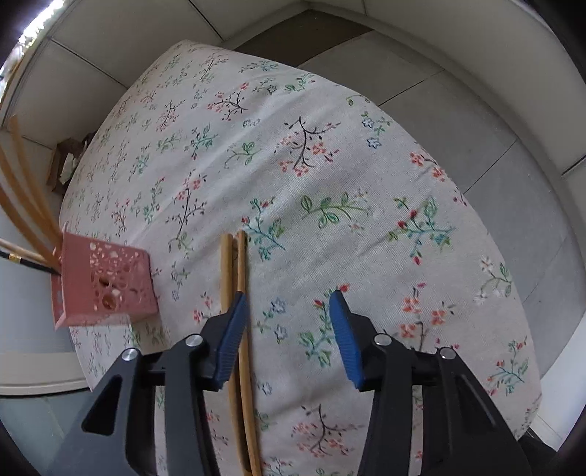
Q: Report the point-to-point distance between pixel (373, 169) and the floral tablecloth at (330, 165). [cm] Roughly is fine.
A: 3cm or so.
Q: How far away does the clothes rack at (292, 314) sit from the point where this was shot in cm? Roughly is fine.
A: I don't see any clothes rack in this image.
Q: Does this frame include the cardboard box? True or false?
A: false
